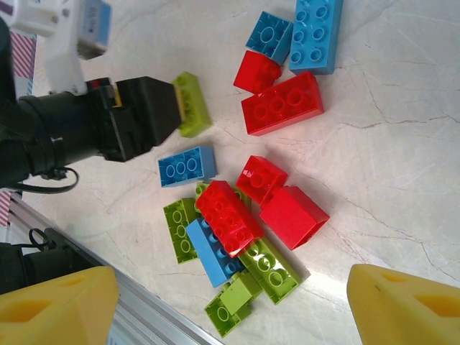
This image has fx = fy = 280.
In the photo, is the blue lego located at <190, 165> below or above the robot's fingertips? Above
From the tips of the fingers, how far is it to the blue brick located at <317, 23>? Roughly 20.7 centimeters
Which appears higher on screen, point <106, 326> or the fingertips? The fingertips
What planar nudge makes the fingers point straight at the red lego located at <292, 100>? Right 5.1 centimeters, up 2.4 centimeters
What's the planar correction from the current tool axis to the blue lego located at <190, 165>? Left 4.0 centimeters, down 5.0 centimeters
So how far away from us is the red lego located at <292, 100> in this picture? Roughly 22.8 centimeters
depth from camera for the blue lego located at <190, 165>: Roughly 29.4 centimeters
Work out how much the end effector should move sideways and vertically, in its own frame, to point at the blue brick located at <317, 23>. Right 6.8 centimeters, up 8.1 centimeters
